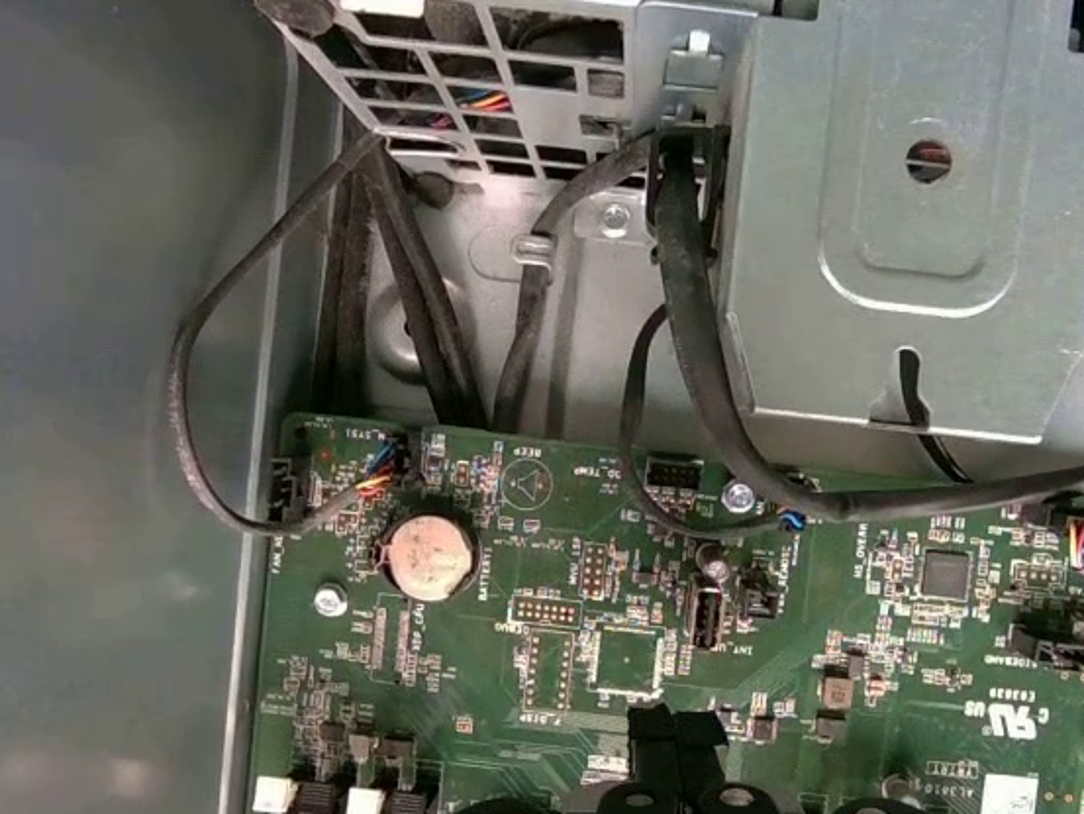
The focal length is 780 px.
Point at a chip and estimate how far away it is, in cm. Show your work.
Pixel: (947, 567)
Opposite edges: (921, 571), (970, 578)
Apparent size = √((970 - 921)² + (578 - 571)²) = 49 px
Real size ≈ 1.2 cm
Depth = focal length × real size / apparent size = 780 × 1.2 / 49 = 19.1 cm
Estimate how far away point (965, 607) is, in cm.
18.6
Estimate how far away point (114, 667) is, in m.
0.138
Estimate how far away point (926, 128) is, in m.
0.102
